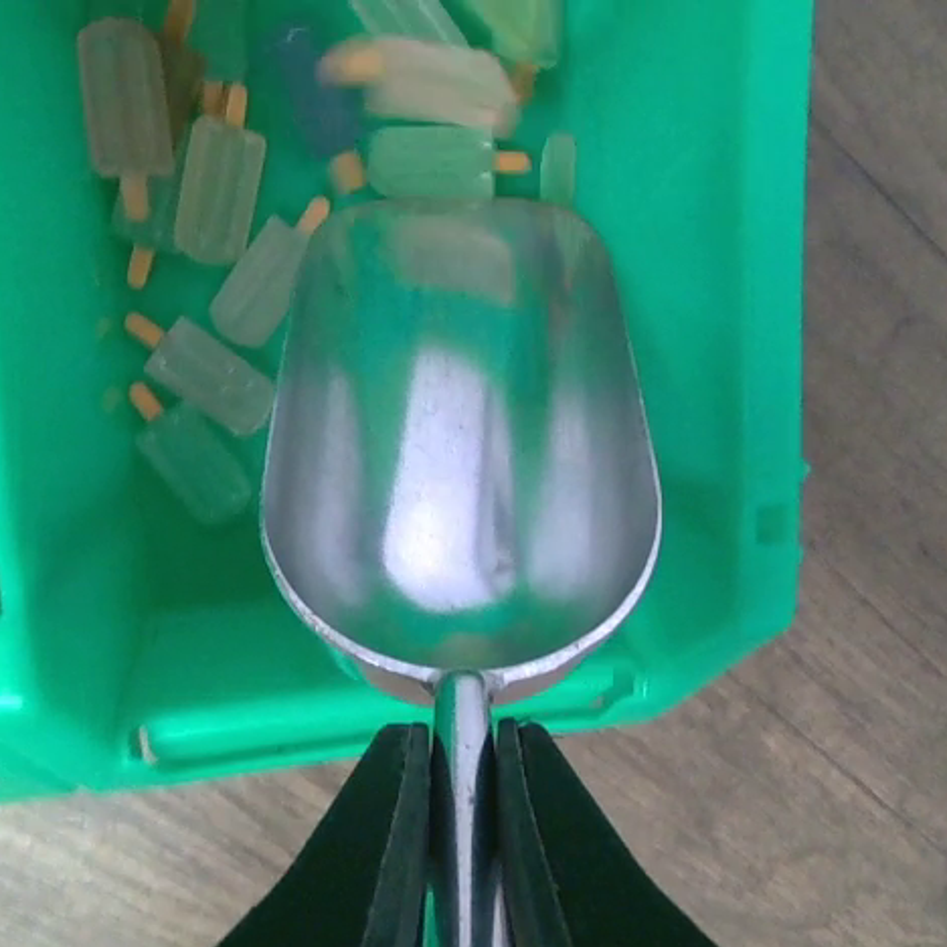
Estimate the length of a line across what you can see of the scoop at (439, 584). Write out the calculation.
Actual size ≈ 5.0 cm
Edge pixels: (278, 584), (644, 584)
Apparent size = 644 − 278 = 366 px
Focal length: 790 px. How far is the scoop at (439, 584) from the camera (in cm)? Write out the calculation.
Distance from the camera = focal length × actual size / apparent size = 790 × 5.0 / 366 = 10.8 cm
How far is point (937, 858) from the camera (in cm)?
23.7
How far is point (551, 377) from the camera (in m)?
0.118
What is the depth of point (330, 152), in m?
0.167
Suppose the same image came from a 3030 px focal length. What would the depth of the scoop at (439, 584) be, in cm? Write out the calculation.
Distance from the camera = focal length × actual size / apparent size = 3030 × 5.0 / 366 = 41.4 cm
